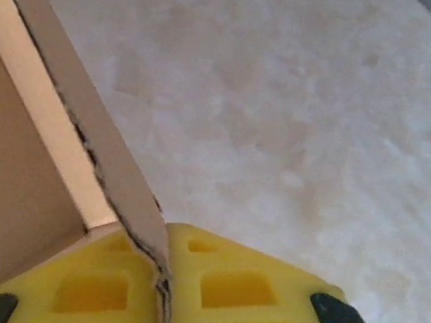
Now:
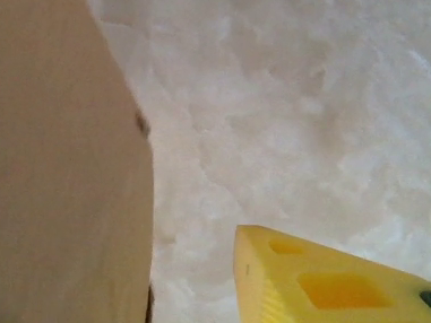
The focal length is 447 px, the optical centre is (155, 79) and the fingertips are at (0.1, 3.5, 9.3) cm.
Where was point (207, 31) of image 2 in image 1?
[203, 106]
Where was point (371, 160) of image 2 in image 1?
[348, 237]
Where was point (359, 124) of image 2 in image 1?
[336, 201]
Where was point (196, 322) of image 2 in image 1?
out of view
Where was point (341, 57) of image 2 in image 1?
[320, 138]
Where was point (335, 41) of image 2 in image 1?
[315, 124]
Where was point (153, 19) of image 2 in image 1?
[156, 93]
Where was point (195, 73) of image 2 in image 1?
[189, 142]
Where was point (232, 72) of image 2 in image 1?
[222, 144]
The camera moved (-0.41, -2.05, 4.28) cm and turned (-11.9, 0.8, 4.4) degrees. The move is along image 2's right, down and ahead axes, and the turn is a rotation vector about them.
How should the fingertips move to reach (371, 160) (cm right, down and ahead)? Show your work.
Match in image 1: (348, 237)
Lens distortion: small
Without the rotation = (348, 237) rotated by (11.9, -0.8, -4.4) degrees = (340, 124)
Shift in y = 124 - 160 = -36 px
Pixels from centre = 124 - 79 = 45 px
Depth = (focal length * move down - pixels from centre * move ahead) / shift = (447 * (-2.05) - 45 * 4.28) / (-36) = (-916.35 - 192.6) / (-36) = -1108.95 / (-36) = 30.8 cm
Right of the camera ≈ 15.1 cm
Down from the camera ≈ 5.7 cm
Offset = (right, down, depth) - fingertips = (15.1, 5.7, 30.8) - (0.1, 3.5, 9.3) = (15.0, 2.2, 21.5) cm
Between the fingers? no
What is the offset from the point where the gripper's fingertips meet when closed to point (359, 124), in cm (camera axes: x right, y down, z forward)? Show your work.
Match in image 1: (336, 201)
Lens distortion: small
Without the rotation = (336, 201) rotated by (11.9, -0.8, -4.4) degrees = (328, 92)
Shift in y = 92 - 124 = -32 px
Pixels from centre = 92 - 79 = 13 px
Depth = (focal length * move down - pixels from centre * move ahead) / shift = (447 * (-2.05) - 13 * 4.28) / (-32) = (-916.35 - 55.64) / (-32) = -971.99 / (-32) = 30.4 cm
Right of the camera = (x - centre x) * depth / focal length = (359 - 155) * 30.4 / 447 = 13.9 cm
Down from the camera = (y - centre y) * depth / focal length = (124 - 79) * 30.4 / 447 = 3.1 cm
Offset = (right, down, depth) - fingertips = (13.9, 3.1, 30.4) - (0.1, 3.5, 9.3) = (13.8, -0.4, 21.1) cm
Between the fingers? no
